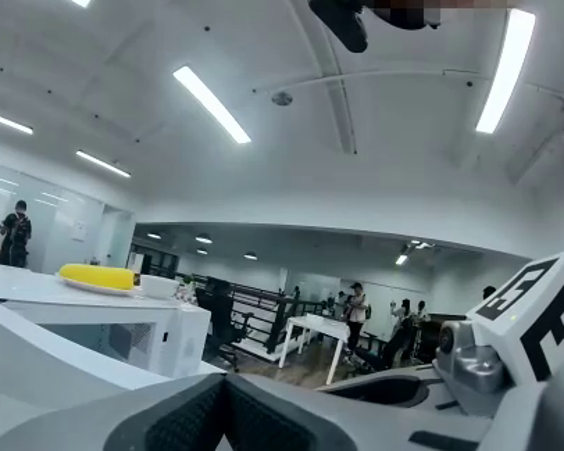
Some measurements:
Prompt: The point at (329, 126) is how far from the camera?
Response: 3.18 m

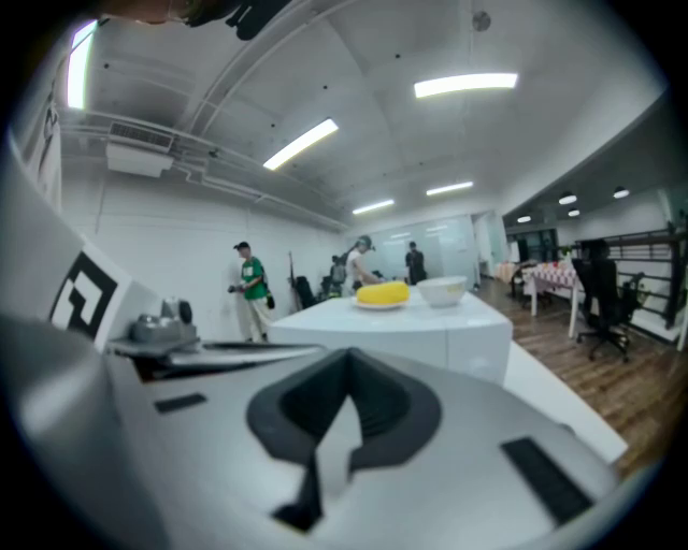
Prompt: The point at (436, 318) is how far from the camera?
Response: 0.24 m

